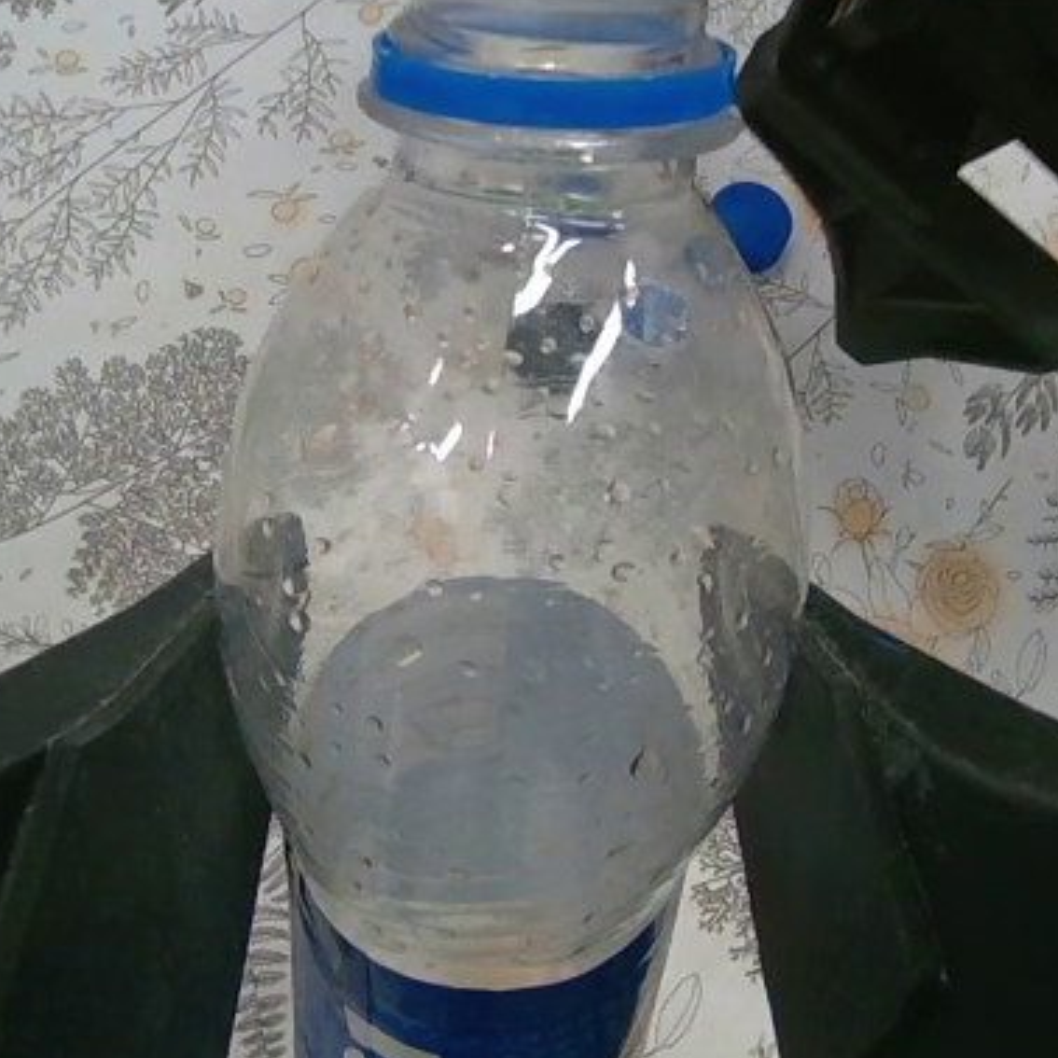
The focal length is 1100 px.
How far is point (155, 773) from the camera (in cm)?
8.9
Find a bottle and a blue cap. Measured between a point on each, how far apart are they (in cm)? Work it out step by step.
Bottle: pixel (510, 549), depth ≈ 8.4 cm
Blue cap: pixel (757, 219), depth ≈ 37.3 cm
Offset across the image ≈ 11.3 cm
Depth offset = 37.3 - 8.4 = 28.9 cm
Straight-line distance = sqrt(offset across the image^2 + depth offset^2) = sqrt(11.3^2 + 28.9^2) = 31.0 cm
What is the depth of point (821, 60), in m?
0.223
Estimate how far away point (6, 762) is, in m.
0.071
